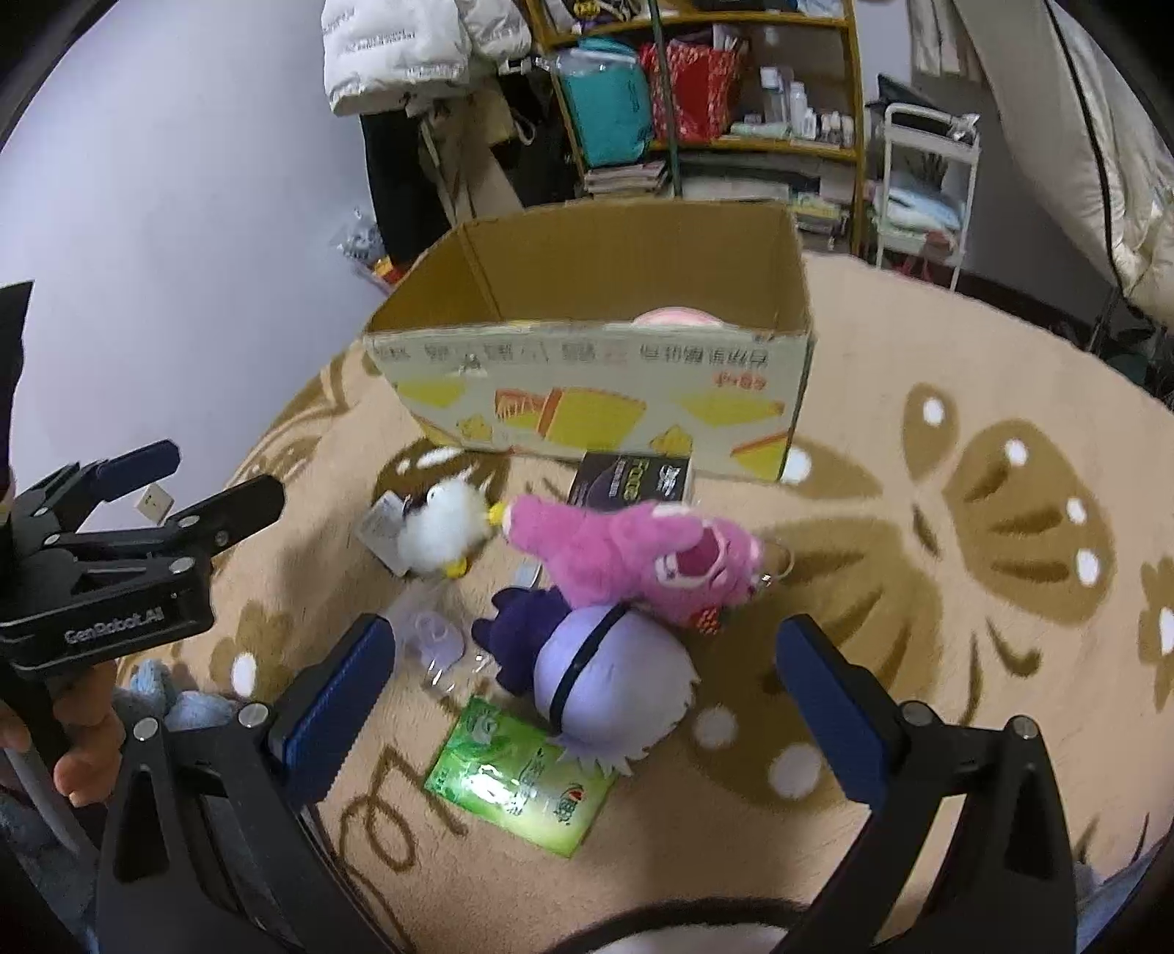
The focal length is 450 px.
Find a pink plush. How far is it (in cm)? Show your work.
Location: (630, 557)
Edge pixels: (506, 538), (759, 576)
Size in the image = √((759 − 506)² + (576 − 538)²) = 256 px
Physical size ≈ 11.7 cm
Depth = focal length × physical size / size in the image = 450 × 11.7 / 256 = 20.6 cm
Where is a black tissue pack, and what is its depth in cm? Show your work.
Location: (634, 478)
Edge pixels: (573, 480), (687, 486)
Size in the image = √((687 − 573)² + (486 − 480)²) = 114 px
Physical size ≈ 6.3 cm
Depth = focal length × physical size / size in the image = 450 × 6.3 / 114 = 24.9 cm
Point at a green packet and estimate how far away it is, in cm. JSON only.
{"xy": [521, 786], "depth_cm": 15.9}
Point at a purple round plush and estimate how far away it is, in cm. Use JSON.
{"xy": [602, 674], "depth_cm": 17.0}
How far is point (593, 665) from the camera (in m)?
0.172
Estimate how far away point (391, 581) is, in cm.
27.0
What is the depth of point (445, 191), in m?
0.913
